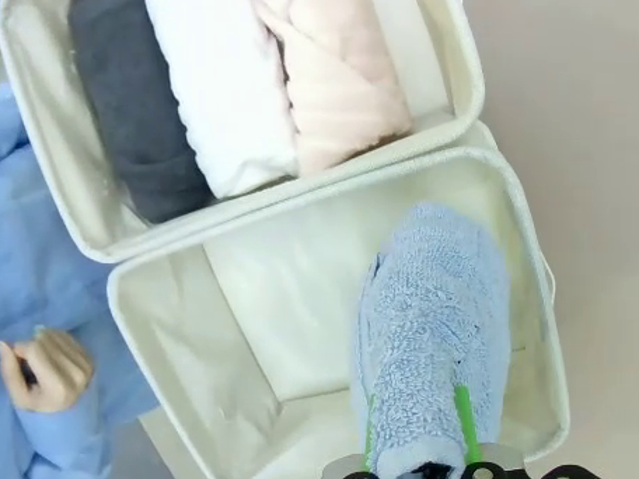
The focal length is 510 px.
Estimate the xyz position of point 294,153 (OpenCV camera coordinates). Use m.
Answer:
(-0.018, -0.060, 0.353)

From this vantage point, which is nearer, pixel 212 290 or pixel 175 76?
pixel 175 76

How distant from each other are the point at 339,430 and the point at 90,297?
0.281 meters

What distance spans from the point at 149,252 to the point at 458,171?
0.242m

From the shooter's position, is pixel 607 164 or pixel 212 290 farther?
pixel 212 290

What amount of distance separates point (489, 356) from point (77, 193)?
0.294 meters

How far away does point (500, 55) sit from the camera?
361 millimetres

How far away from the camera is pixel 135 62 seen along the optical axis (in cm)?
34.5

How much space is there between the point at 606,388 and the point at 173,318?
1.324 ft

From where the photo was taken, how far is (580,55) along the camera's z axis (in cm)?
34.5

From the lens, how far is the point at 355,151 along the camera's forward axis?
33.6cm

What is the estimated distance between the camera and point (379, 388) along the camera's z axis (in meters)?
0.133

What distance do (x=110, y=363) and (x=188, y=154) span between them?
0.923 feet

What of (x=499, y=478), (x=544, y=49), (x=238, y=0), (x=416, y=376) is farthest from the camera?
(x=544, y=49)

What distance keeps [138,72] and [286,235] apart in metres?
0.185

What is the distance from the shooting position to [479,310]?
174mm

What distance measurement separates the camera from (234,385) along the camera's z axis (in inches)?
17.26

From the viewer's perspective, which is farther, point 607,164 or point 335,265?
point 335,265

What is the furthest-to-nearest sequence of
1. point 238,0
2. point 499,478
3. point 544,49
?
point 544,49, point 238,0, point 499,478

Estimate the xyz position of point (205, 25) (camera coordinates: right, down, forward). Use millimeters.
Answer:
(-79, -146, 321)

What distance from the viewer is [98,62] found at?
34.3 centimetres

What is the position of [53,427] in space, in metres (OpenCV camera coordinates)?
(-0.237, 0.158, 0.382)

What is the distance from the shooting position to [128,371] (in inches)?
21.60
